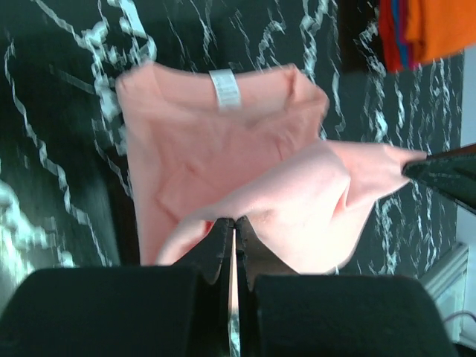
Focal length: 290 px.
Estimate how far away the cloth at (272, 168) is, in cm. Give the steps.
Actual size: about 22.9 cm
Edges: (129, 165), (400, 171)
Size in pixels = sqrt((400 - 129)^2 + (171 - 165)^2) = 271 px
Depth = focal length * actual size / size in pixels = 290 * 22.9 / 271 = 24.5 cm
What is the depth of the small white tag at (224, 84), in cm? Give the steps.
Actual size: about 3.6 cm
Edges: (221, 70), (231, 107)
Size in pixels = sqrt((231 - 221)^2 + (107 - 70)^2) = 38 px
Depth = focal length * actual size / size in pixels = 290 * 3.6 / 38 = 27.5 cm
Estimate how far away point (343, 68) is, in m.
0.362
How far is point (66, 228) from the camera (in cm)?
23.1
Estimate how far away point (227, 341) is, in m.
0.074
